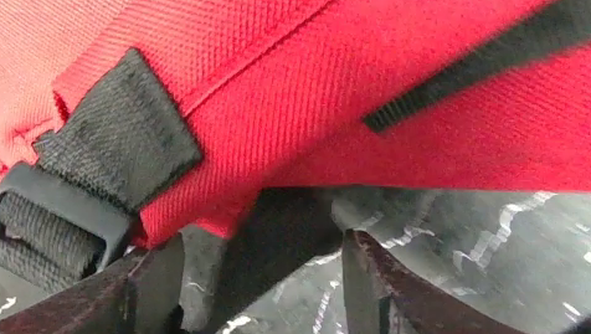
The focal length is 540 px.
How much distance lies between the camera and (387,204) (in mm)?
182

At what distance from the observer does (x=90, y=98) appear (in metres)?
0.12

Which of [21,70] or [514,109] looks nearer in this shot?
[514,109]

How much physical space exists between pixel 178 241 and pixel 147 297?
3.7 cm

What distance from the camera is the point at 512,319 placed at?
17.4 centimetres

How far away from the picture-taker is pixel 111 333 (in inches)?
3.50

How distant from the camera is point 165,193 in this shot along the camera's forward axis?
0.12 metres

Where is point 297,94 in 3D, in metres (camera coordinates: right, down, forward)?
(0.000, -0.015, 0.112)

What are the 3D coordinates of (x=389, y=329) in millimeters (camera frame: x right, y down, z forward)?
(15, 26, 87)

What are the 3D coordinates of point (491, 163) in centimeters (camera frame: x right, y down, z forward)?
(5.1, -0.1, 14.2)

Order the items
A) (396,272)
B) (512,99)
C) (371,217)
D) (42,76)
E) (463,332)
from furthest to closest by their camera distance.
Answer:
(371,217), (42,76), (512,99), (396,272), (463,332)

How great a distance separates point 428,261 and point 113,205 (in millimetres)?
106

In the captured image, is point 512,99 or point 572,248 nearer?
point 512,99

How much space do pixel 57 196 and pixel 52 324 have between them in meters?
0.06

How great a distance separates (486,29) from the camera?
10.1cm

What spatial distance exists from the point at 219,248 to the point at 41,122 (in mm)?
65

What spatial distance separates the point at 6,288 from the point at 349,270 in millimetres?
217

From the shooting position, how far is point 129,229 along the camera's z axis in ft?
0.41

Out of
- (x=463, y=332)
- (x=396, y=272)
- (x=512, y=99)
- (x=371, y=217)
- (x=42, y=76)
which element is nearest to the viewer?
(x=463, y=332)

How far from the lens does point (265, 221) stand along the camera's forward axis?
0.17 meters

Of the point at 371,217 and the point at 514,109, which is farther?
the point at 371,217

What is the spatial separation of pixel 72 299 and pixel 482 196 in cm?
12.5

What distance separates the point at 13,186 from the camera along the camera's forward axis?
13.2cm
